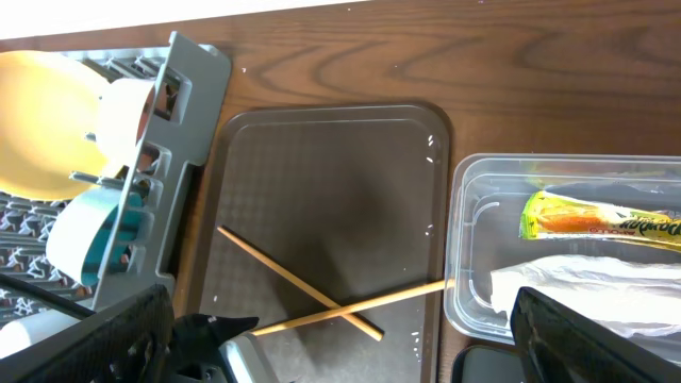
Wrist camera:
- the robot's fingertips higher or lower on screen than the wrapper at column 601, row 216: Lower.
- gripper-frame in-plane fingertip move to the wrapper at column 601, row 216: 21.9 cm to the right and 6.8 cm down.
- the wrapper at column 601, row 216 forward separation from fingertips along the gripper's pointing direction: 18.0 cm.
